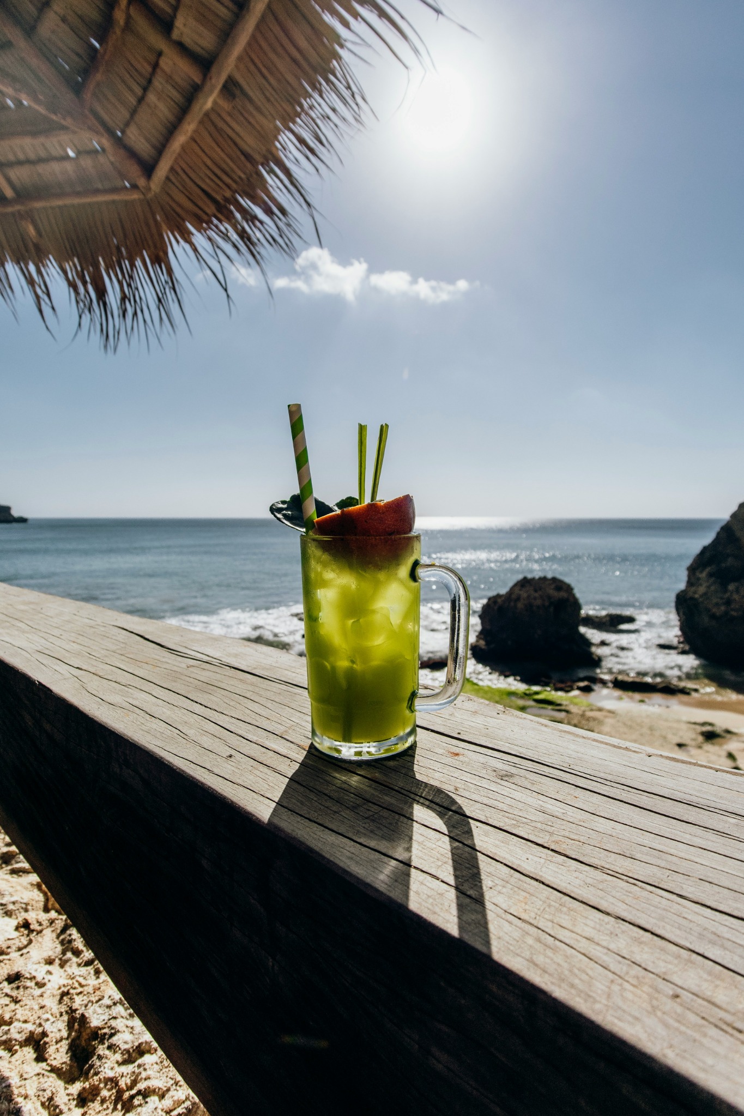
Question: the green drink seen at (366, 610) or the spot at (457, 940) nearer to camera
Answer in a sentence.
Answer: In the comparison between the green drink seen at (366, 610) and the spot at (457, 940), the closer to the camera is the spot at (457, 940).

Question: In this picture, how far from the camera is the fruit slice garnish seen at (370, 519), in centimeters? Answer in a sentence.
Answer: The depth of the fruit slice garnish seen at (370, 519) is 38.3 cm.

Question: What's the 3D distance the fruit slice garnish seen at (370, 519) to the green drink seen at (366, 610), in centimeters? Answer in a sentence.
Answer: Measured point to point, the fruit slice garnish seen at (370, 519) and the green drink seen at (366, 610) are 5.7 cm apart.

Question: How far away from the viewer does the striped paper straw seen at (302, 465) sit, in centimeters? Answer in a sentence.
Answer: Looking through the camera, the striped paper straw seen at (302, 465) is about 40.3 cm away.

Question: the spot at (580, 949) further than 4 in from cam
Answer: Yes.

